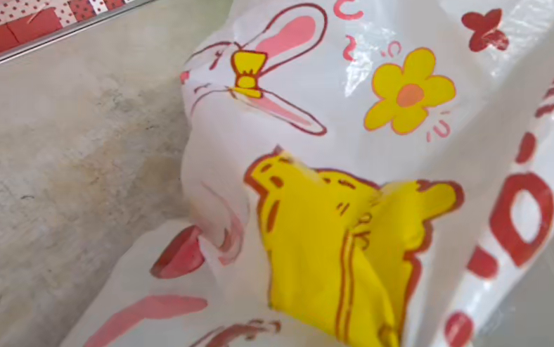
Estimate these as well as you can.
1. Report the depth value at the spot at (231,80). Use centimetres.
around 19.7 centimetres
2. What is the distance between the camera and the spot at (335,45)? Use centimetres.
around 19.3 centimetres
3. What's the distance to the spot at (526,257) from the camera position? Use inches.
around 3.4 inches
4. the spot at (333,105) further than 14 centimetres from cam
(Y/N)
Y
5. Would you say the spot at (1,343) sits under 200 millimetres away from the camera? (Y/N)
N
